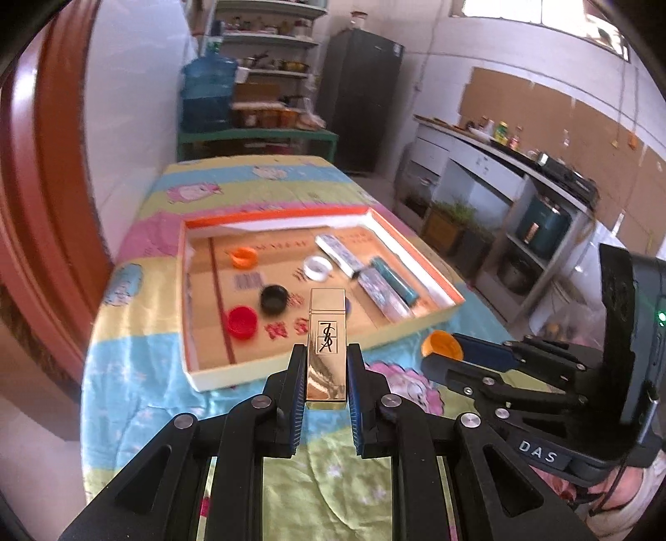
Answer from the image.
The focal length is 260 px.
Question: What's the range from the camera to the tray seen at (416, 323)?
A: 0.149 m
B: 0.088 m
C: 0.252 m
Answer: C

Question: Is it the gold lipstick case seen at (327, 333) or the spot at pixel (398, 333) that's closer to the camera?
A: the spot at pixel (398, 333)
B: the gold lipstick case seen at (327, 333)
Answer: B

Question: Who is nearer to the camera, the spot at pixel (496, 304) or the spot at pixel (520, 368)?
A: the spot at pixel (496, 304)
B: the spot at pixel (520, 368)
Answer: B

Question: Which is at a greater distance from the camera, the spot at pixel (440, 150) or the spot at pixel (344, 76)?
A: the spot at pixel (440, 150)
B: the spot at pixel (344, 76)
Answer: B

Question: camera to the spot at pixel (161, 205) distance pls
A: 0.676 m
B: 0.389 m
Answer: B

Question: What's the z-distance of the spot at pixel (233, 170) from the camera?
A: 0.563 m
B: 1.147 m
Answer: A

